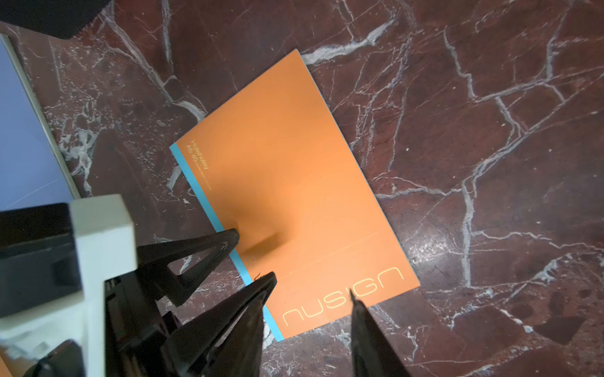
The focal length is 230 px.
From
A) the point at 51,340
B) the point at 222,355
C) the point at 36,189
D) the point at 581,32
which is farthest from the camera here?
the point at 36,189

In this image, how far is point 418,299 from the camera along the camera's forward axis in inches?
8.23

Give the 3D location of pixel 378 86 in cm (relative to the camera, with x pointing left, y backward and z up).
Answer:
(-6.1, -18.3, 7.6)

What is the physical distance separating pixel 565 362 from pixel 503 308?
0.061 metres

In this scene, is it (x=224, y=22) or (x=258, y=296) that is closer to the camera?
(x=258, y=296)

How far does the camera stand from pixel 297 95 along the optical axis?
19.6cm

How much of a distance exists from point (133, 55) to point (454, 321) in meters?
0.375

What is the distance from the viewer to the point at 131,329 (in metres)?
0.142

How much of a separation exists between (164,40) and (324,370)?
33.7 centimetres

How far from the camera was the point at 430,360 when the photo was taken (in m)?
0.217

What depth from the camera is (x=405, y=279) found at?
20.6cm

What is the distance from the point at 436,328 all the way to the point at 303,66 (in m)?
0.242

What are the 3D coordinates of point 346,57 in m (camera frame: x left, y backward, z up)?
(-0.036, -0.185, 0.098)

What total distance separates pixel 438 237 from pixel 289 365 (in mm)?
193

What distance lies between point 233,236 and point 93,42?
231 millimetres

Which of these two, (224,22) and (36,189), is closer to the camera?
(224,22)

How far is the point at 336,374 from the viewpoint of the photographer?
242 mm

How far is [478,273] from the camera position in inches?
7.61

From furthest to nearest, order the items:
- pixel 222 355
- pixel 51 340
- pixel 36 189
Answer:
pixel 36 189
pixel 51 340
pixel 222 355

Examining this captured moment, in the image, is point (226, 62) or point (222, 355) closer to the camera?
point (222, 355)

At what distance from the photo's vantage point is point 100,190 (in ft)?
0.879

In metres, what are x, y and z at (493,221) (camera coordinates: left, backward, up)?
(-0.152, -0.183, -0.024)

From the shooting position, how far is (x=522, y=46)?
0.519 ft
